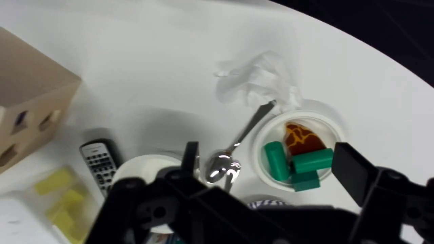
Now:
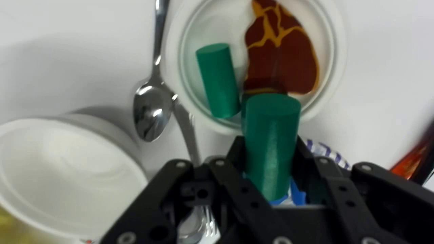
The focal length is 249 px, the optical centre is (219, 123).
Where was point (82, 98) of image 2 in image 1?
[183, 146]
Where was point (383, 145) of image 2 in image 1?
hidden
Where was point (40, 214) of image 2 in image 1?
hidden
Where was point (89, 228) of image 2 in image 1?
hidden
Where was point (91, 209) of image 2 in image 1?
hidden
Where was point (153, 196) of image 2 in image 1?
on the gripper
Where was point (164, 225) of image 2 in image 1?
on the gripper
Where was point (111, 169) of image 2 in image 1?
hidden
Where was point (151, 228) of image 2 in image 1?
on the gripper
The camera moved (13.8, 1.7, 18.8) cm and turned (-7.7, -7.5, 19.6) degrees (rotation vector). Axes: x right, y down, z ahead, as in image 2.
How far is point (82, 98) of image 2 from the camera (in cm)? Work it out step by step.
Same point in image 1: (183, 146)
Lens distortion: small
Without the rotation = (183, 146) rotated by (7.7, 7.5, -19.6) degrees = (219, 118)
Parallax in x = 219 - 82 = 137 px
Pixels from centre = 219 - 219 = 0 px
Depth = (focal length * move right - pixels from centre * move ahead) / parallax = (249 * 13.8 - 0 * 18.8) / 137 = (3436.2 - 0) / 137 = 3436.2 / 137 = 25.1 cm
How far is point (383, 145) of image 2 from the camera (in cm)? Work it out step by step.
Same point in image 1: hidden, so can't triangulate
Depth by eye ~ 26.7 cm
